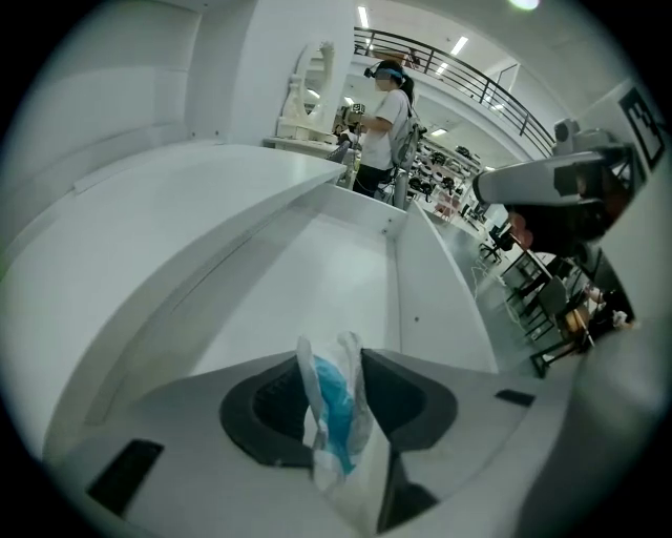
Question: Compute the norm of the vector from point (357, 200) to point (470, 170).
(A) 285.7 centimeters
(B) 184.2 centimeters
(C) 118.8 centimeters
(D) 442.9 centimeters
Answer: D

Question: Report the depth value at point (470, 170).
(A) 268.6 centimeters
(B) 63.7 centimeters
(C) 130.9 centimeters
Answer: A

Question: please estimate depth for point (357, 200)
(A) 17.8 centimeters
(B) 75.6 centimeters
(C) 36.7 centimeters
Answer: C

Question: What is the direct line distance between point (400, 347) and point (424, 176)?
(A) 826.7 centimeters
(B) 419.4 centimeters
Answer: B

Question: closer one? point (257, 219) / point (321, 275)
(A) point (257, 219)
(B) point (321, 275)
Answer: A

